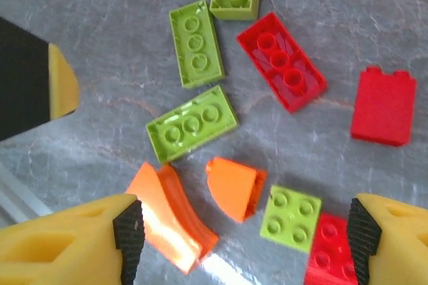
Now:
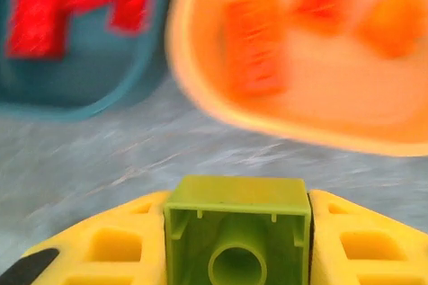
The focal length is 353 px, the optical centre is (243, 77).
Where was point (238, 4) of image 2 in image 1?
out of view
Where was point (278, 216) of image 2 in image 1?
moved
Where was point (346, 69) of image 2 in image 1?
out of view
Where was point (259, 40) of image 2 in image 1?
out of view
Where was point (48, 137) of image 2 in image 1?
out of view
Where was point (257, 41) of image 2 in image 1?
out of view
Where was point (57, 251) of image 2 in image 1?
on the gripper
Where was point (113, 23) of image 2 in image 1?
out of view
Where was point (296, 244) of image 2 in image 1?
on the gripper
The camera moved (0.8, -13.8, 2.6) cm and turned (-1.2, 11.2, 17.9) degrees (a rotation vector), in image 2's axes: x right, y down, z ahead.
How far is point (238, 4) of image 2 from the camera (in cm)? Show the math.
Same point in image 1: out of view, so can't triangulate
Estimated depth ~ 23.4 cm
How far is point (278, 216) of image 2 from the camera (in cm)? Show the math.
Same point in image 1: it moved, so can't triangulate
Estimated depth ~ 7.7 cm
